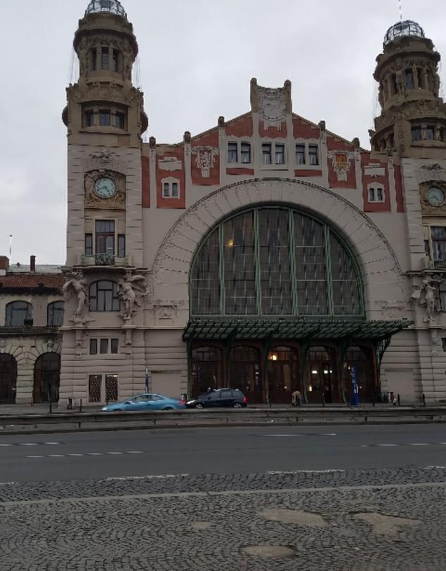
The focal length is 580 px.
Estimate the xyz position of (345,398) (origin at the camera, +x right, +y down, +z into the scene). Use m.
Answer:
(9.30, 8.56, 44.36)

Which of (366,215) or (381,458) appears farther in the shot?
(366,215)

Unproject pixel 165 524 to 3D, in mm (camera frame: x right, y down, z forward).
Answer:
(-898, 3720, 9095)

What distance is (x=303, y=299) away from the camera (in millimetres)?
45922

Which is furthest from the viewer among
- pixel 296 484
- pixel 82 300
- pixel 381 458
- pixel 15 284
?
pixel 15 284

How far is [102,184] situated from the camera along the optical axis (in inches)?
1755

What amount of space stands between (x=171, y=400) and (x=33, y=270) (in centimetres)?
3478

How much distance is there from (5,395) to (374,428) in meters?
35.0

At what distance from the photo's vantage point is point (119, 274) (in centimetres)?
4276

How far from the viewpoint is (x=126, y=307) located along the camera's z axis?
137ft

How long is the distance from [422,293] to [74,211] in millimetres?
27408

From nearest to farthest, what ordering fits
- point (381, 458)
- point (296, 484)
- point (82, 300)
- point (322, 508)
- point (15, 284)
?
point (322, 508) < point (296, 484) < point (381, 458) < point (82, 300) < point (15, 284)

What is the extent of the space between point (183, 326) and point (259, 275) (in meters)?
7.35

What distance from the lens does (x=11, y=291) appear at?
52.7m

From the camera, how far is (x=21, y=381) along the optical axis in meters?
48.9

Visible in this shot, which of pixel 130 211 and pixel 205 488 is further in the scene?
pixel 130 211

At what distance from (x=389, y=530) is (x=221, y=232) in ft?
125

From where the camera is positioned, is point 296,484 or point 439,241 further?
point 439,241

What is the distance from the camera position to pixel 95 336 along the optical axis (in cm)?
4201

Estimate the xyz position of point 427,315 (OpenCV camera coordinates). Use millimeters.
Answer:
(15781, 2331, 45348)

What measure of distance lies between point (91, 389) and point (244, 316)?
1241cm

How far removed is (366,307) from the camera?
4576 centimetres

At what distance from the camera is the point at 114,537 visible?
8.39 m
